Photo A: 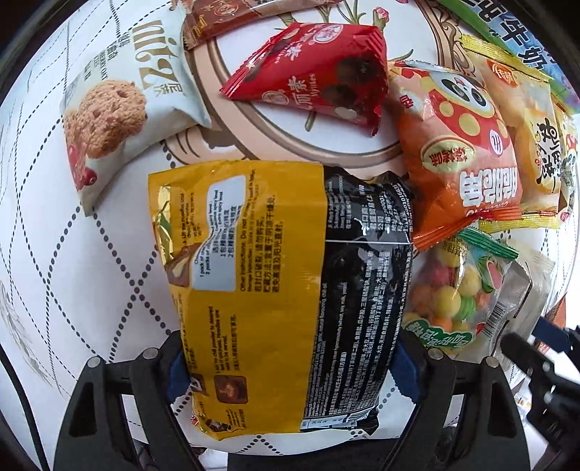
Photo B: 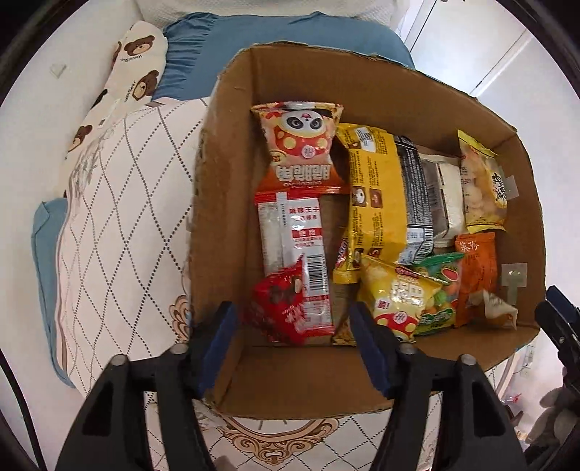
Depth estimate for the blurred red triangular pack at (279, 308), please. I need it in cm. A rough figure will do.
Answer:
18 cm
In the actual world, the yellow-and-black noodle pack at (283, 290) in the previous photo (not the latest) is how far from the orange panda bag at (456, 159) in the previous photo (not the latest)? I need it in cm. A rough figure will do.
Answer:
13 cm
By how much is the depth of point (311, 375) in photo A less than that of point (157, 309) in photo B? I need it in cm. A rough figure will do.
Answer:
13 cm
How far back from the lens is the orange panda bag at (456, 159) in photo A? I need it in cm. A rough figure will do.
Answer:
11 cm
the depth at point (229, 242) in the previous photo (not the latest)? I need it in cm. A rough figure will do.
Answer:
6 cm
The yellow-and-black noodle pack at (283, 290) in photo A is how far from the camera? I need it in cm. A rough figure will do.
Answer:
7 cm
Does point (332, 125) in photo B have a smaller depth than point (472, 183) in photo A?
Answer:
No
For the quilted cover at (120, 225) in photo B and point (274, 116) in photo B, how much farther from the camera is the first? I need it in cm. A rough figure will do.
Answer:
4 cm
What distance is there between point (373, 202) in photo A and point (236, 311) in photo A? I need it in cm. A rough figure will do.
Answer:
6 cm
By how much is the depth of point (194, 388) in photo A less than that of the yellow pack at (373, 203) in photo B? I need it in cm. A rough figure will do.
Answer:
11 cm
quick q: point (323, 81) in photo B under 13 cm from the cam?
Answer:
No
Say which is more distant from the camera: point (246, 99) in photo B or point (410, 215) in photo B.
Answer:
Point (410, 215) in photo B
